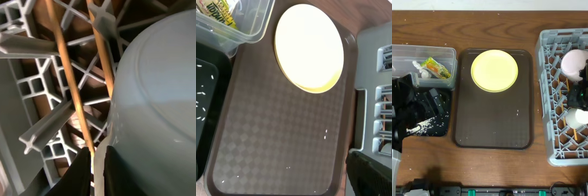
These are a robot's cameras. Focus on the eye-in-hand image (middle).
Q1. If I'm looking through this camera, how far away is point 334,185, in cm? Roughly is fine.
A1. 41 centimeters

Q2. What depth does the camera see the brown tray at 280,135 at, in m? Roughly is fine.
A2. 0.34 meters

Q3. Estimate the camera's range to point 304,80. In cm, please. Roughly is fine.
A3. 37 centimeters

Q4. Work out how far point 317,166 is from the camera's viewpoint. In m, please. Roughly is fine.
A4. 0.39 meters

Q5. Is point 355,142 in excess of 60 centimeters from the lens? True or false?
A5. False

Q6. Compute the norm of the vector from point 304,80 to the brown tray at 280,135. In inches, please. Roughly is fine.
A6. 5 inches

